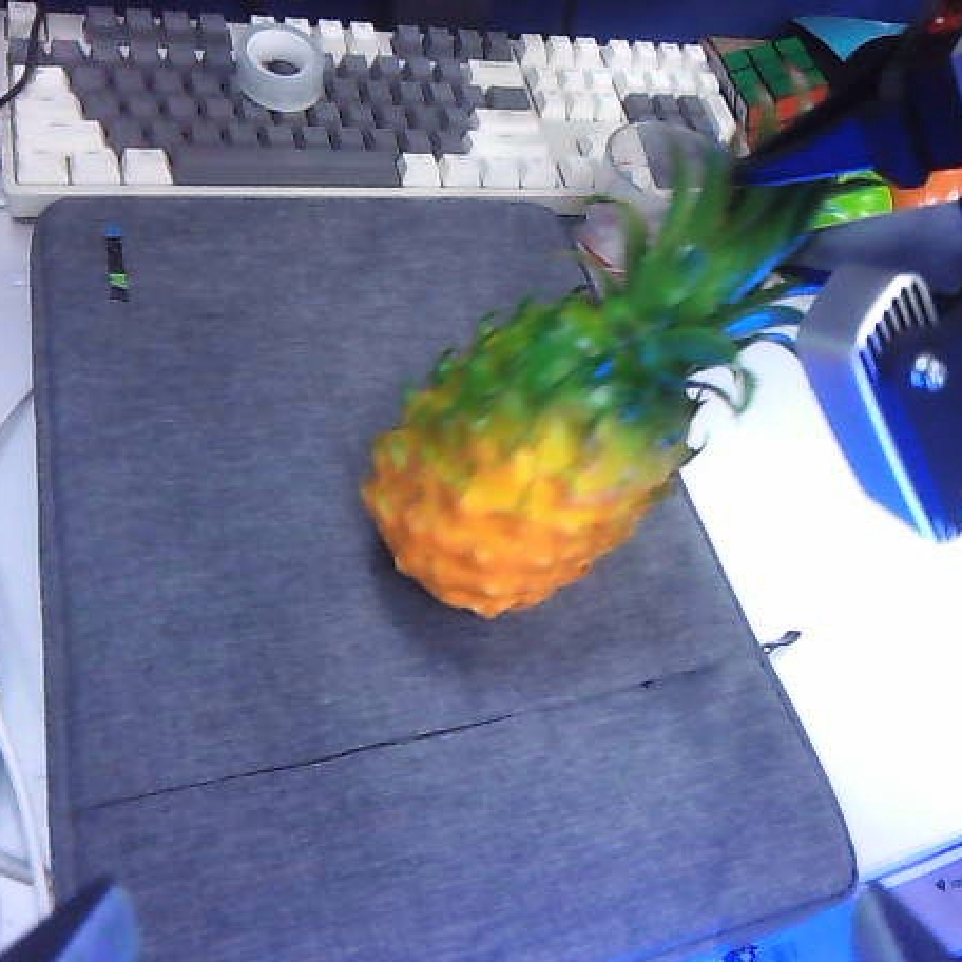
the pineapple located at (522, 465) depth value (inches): 12.2
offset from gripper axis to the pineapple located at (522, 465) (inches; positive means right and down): (-0.5, 2.3)
